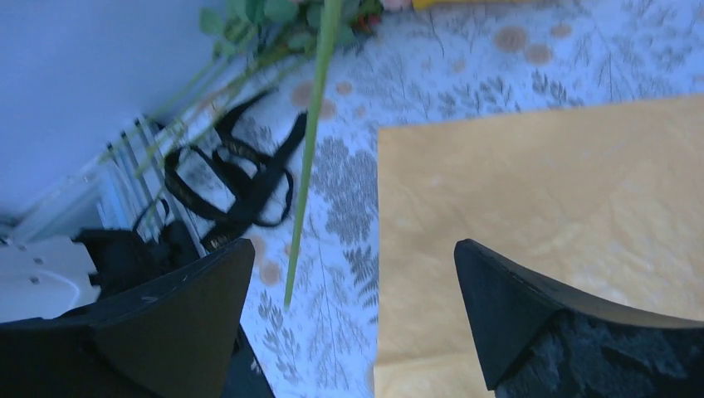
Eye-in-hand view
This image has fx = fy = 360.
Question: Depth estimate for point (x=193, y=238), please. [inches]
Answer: 18.5 inches.

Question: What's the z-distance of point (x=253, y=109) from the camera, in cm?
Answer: 50.7 centimeters.

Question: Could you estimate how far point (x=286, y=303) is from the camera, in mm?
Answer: 410 millimeters.

